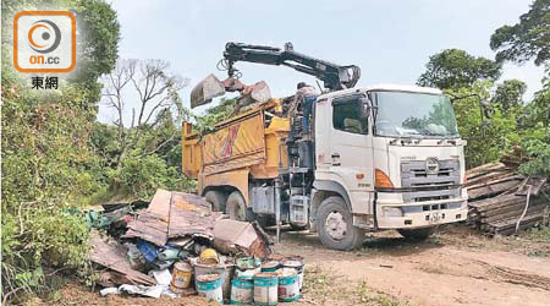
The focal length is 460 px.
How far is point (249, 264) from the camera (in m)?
5.127
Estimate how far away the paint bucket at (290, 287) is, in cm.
482.4
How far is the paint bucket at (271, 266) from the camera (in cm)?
513.5
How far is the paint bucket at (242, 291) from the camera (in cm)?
482.8
